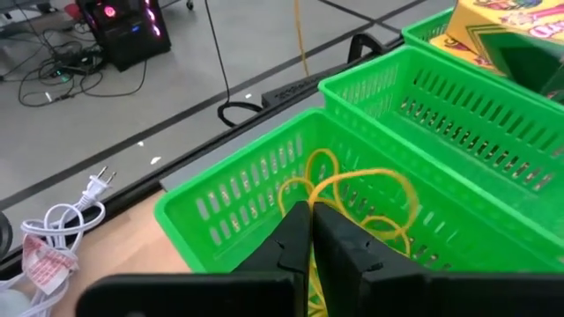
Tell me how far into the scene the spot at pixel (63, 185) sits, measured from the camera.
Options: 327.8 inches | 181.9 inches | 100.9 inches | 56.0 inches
56.0 inches
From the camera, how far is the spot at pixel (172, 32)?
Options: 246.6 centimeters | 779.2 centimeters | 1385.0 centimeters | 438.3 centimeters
246.6 centimeters
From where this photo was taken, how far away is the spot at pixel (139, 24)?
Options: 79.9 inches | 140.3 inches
79.9 inches
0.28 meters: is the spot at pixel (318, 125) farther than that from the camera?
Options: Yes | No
No
